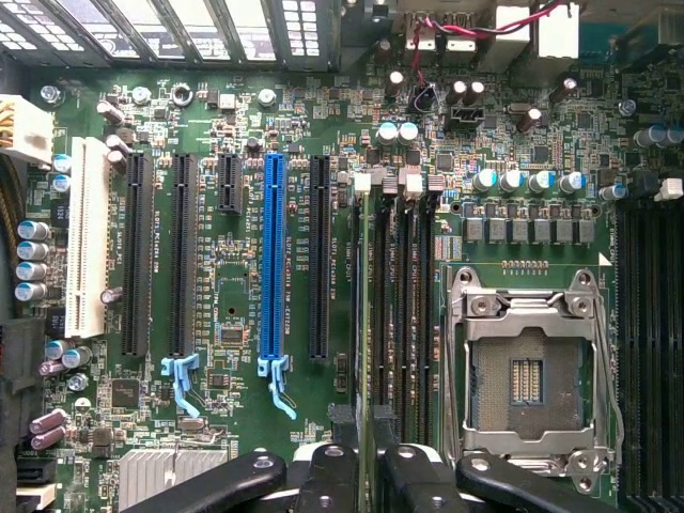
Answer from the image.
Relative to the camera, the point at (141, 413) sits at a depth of 19 centimeters.
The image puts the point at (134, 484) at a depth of 18 centimeters.
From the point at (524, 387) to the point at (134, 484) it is 18 centimeters.
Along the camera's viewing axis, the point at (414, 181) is 18 centimeters out.
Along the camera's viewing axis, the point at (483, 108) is 19 centimeters out.
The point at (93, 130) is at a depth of 19 centimeters.
